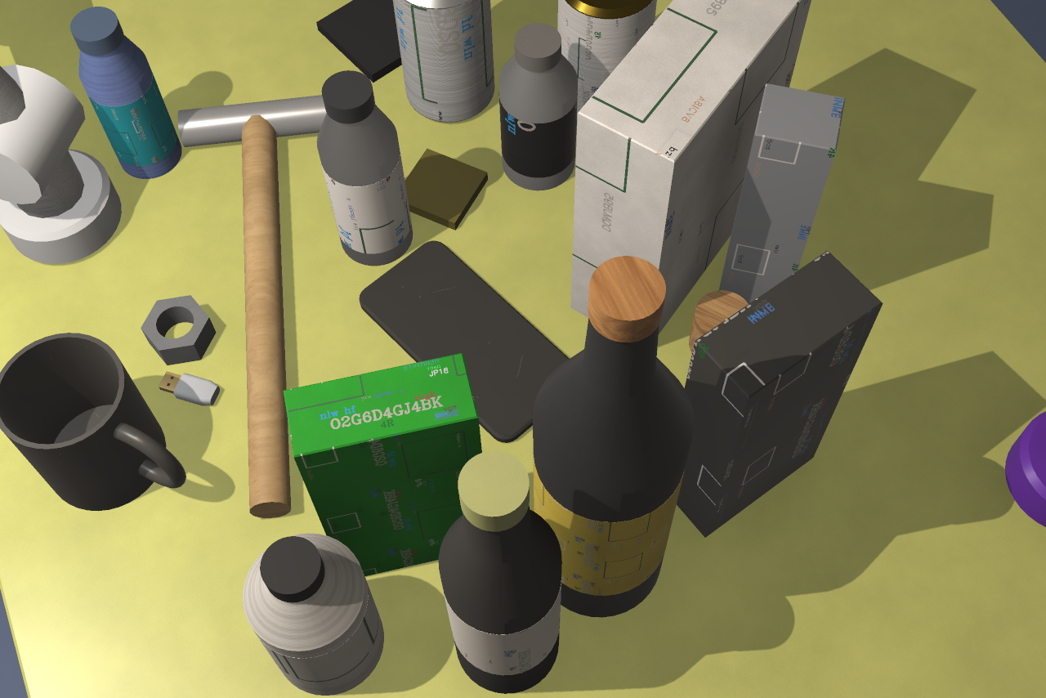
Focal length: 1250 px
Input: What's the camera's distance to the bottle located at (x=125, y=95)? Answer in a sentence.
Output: The photo places the bottle located at (x=125, y=95) at a depth of 819 mm.
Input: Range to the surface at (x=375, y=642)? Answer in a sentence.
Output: The range from the camera to the surface at (x=375, y=642) is 698 mm.
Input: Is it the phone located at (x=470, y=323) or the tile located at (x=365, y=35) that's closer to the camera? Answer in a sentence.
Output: The phone located at (x=470, y=323) and the tile located at (x=365, y=35) differ in depth, and the closer of them is the phone.
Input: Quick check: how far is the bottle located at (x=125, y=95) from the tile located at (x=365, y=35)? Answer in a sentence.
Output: The real-world distance between the bottle located at (x=125, y=95) and the tile located at (x=365, y=35) is approximately 204 mm.
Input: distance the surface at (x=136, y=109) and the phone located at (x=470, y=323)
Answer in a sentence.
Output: Measured in 3D, the distance from the surface at (x=136, y=109) to the phone located at (x=470, y=323) is 266 mm.
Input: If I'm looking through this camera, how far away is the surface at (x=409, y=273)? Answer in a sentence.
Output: The distance between the lens and the surface at (x=409, y=273) is 841 mm.
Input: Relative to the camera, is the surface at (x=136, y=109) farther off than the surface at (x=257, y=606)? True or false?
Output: true
